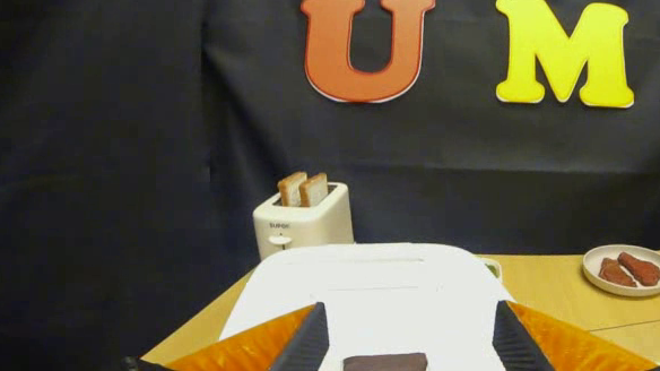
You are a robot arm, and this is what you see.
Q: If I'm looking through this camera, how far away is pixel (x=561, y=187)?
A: 704 millimetres
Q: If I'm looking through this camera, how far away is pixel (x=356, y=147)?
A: 831 millimetres
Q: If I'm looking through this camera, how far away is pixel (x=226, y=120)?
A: 887 millimetres
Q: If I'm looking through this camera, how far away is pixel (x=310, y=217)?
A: 547 millimetres
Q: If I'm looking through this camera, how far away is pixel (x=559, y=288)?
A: 515 millimetres
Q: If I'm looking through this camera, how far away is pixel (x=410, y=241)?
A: 849 millimetres
